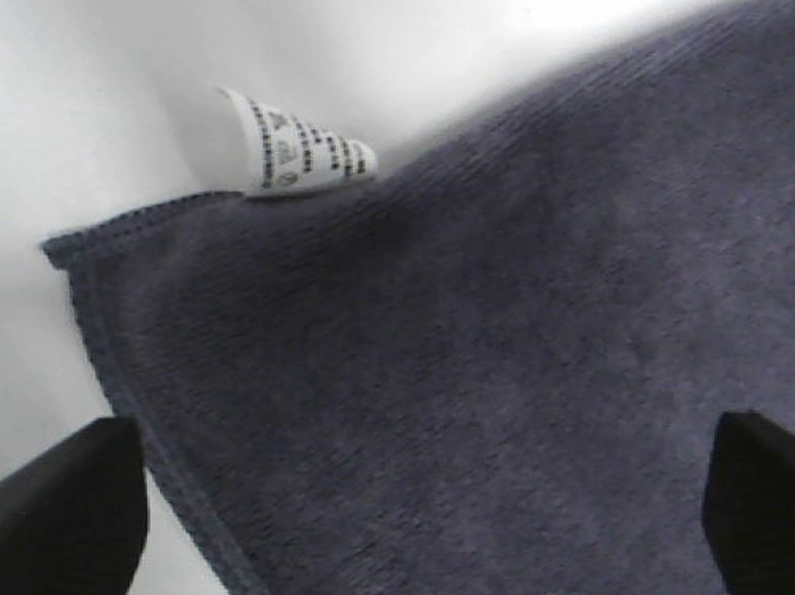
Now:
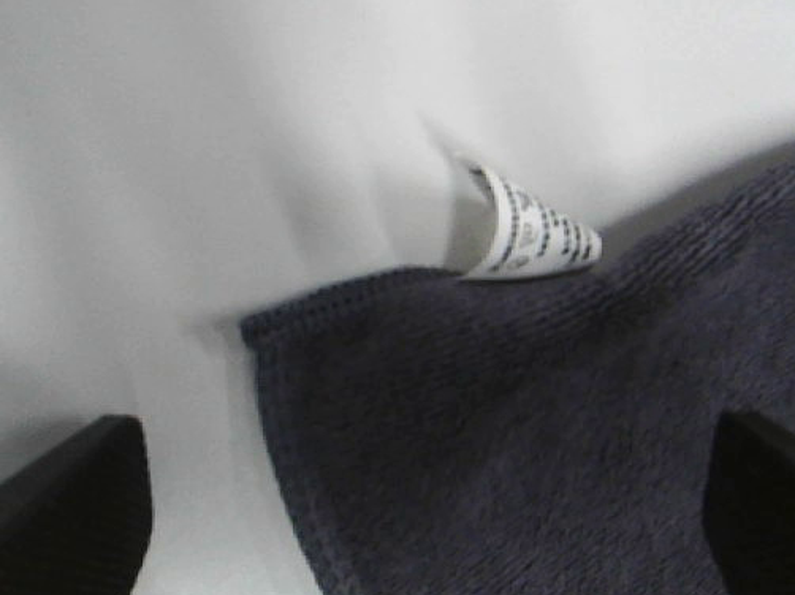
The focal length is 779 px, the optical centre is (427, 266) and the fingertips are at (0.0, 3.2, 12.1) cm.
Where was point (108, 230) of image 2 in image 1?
out of view
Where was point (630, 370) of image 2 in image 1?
[435, 274]
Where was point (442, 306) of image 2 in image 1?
[222, 221]
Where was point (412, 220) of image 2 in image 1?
[206, 148]
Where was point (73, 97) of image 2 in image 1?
out of view
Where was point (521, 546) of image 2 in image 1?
[349, 434]
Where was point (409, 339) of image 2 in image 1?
[193, 252]
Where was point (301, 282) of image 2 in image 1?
[103, 209]
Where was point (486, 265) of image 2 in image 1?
[256, 182]
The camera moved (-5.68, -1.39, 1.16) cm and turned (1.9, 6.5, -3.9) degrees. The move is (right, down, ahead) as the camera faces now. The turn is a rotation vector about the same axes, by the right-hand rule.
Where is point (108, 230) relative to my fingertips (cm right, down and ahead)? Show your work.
In image 1: out of view, so can't triangulate
Depth ≈ 12.2 cm
Right of the camera = (x − centre x) × depth / focal length = (108 − 427) × 12.2 / 779 = -5.0 cm
Down from the camera = (y − centre y) × depth / focal length = (230 − 266) × 12.2 / 779 = -0.6 cm
From the fingertips = (right, down, depth) − fingertips = (-5.0, -0.6, 12.2) − (0.0, 3.2, 12.1) = (-5.0, -3.8, 0.1) cm
Between the fingers? no
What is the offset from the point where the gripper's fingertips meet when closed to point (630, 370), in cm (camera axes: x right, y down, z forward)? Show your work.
In image 1: (435, 274)
Lens distortion: small
Corrected for the turn = (435, 274) rotated by (-1.9, -6.5, 3.9) degrees = (345, 297)
Disparity in x = 345 − 630 = -285 px
Pixels from centre = 345 − 427 = -82 px
Depth = (focal length × move right − pixels from centre × move ahead) / disparity = (779 × (-5.68) − (-82) × 1.16) / (-285) = (-4424.72 − (-95.12)) / (-285) = -4329.6 / (-285) = 15.2 cm
Right of the camera = (x − centre x) × depth / focal length = (630 − 427) × 15.2 / 779 = 4.0 cm
Down from the camera = (y − centre y) × depth / focal length = (370 − 266) × 15.2 / 779 = 2.0 cm
From the fingertips = (right, down, depth) − fingertips = (4.0, 2.0, 15.2) − (0.0, 3.2, 12.1) = (4.0, -1.2, 3.1) cm
Between the fingers? no
